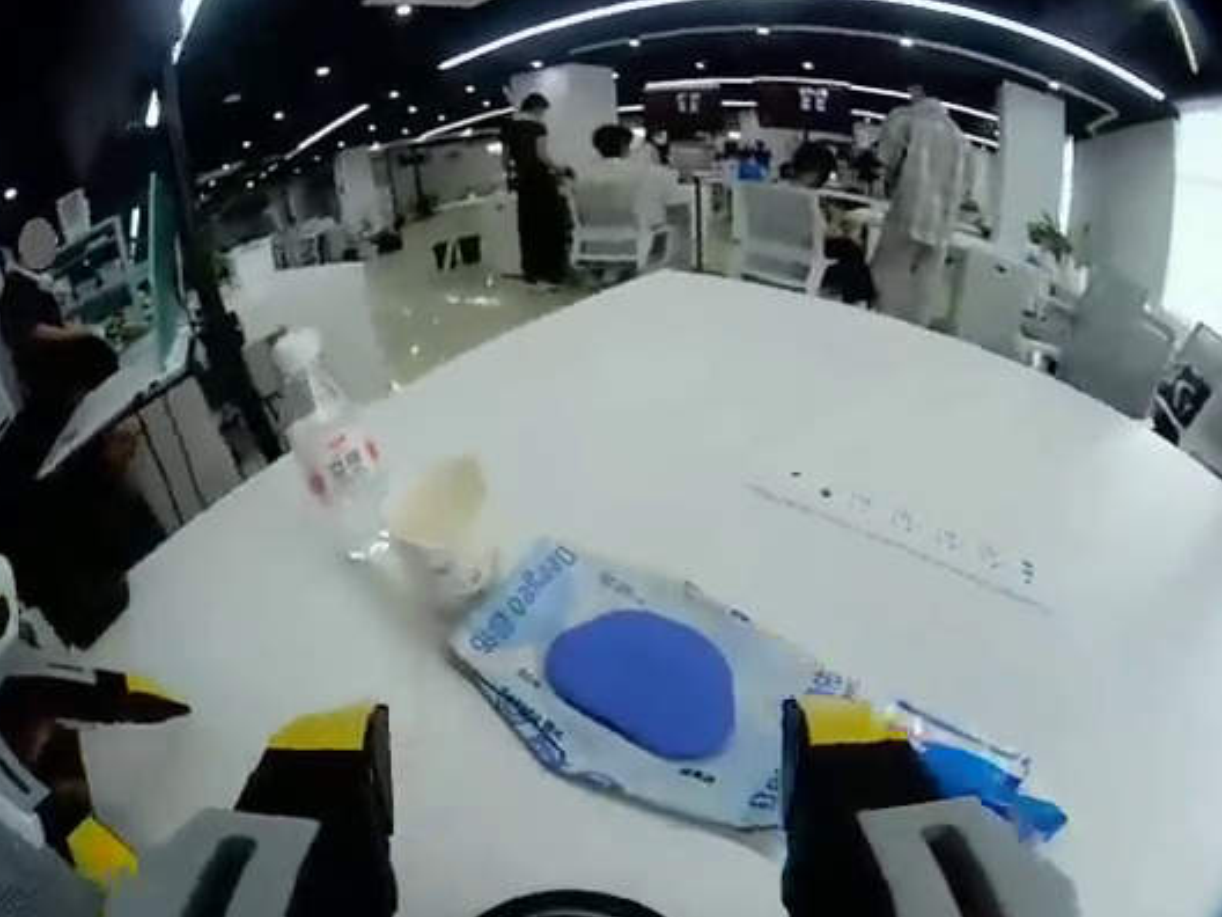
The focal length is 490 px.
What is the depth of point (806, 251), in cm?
190.1
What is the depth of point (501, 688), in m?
0.249
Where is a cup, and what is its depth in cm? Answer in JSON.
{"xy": [438, 515], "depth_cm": 26.0}
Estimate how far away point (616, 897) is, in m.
0.163
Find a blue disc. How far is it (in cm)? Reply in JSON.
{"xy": [632, 670], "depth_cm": 25.1}
